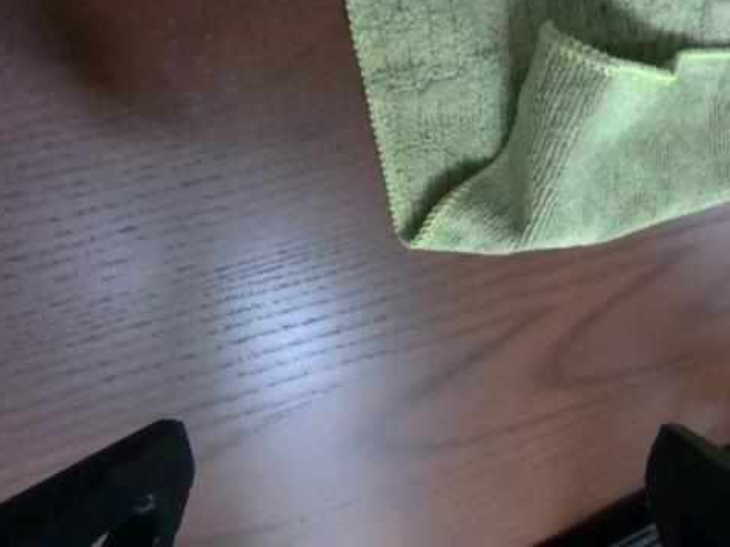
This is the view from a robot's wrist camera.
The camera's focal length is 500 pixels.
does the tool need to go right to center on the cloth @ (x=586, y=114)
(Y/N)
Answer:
Y
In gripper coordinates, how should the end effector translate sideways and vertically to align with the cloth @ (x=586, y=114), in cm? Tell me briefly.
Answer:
The gripper should go 6.2cm right and 4.5cm up.
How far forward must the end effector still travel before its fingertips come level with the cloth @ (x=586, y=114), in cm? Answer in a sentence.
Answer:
Projected onto the approach axis, the distance from the fingertips to the cloth @ (x=586, y=114) comes to 11.2cm.
